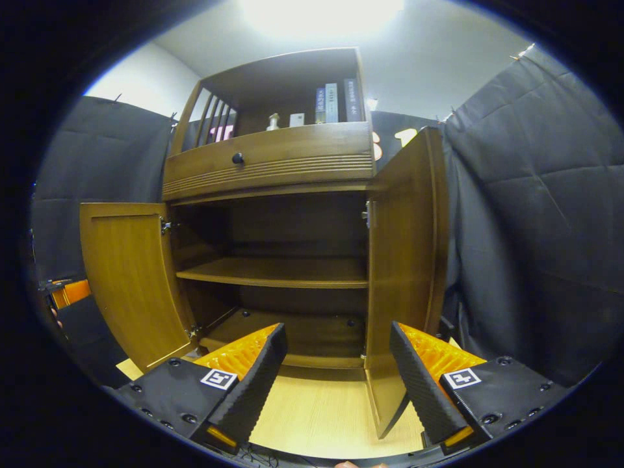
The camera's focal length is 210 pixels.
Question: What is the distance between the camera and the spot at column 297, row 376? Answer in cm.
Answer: Roughly 51.6 centimeters

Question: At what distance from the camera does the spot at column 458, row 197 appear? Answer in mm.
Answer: Roughly 1001 millimeters

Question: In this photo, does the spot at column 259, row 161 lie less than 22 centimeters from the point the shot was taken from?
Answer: No

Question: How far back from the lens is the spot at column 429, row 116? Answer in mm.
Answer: Roughly 1084 millimeters

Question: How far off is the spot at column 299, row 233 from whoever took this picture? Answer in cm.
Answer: Roughly 75.0 centimeters

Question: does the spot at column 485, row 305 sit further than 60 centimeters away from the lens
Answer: Yes

